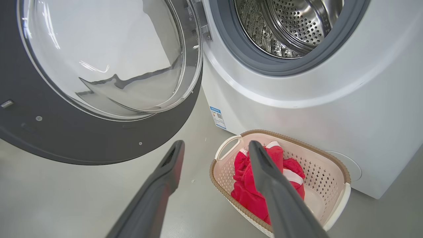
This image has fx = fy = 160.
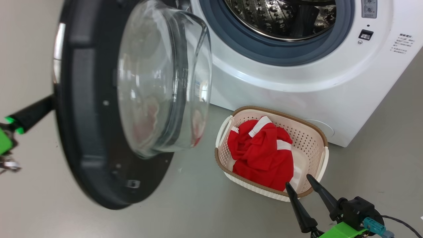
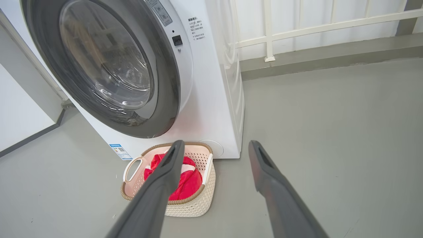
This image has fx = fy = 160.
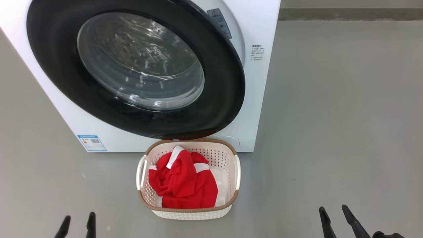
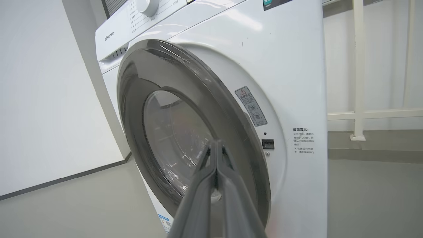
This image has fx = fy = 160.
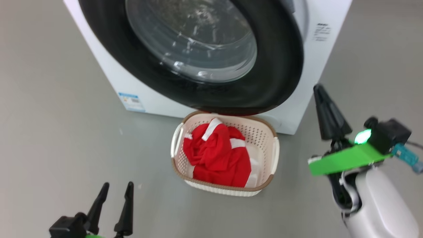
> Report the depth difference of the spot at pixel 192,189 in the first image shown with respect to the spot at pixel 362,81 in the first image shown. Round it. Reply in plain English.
The spot at pixel 192,189 in the first image shown is farther from the camera than the spot at pixel 362,81 in the first image shown by 31 centimeters.
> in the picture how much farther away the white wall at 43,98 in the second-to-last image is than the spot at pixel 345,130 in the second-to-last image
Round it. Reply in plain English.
The offset in depth of the white wall at 43,98 in the second-to-last image relative to the spot at pixel 345,130 in the second-to-last image is 29 centimeters.
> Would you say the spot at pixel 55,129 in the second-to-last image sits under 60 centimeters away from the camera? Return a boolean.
False
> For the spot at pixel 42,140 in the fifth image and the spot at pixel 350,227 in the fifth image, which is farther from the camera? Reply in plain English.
Between the spot at pixel 350,227 in the fifth image and the spot at pixel 42,140 in the fifth image, the one that lies farther from the camera is the spot at pixel 42,140 in the fifth image.
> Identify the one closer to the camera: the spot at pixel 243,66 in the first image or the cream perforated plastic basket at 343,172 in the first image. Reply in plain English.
The nearer to the camera, of the spot at pixel 243,66 in the first image and the cream perforated plastic basket at 343,172 in the first image, is the cream perforated plastic basket at 343,172 in the first image.
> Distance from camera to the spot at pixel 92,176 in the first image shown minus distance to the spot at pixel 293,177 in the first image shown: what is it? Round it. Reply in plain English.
How much farther the spot at pixel 92,176 in the first image shown is than the spot at pixel 293,177 in the first image shown from the camera: 40 centimeters.
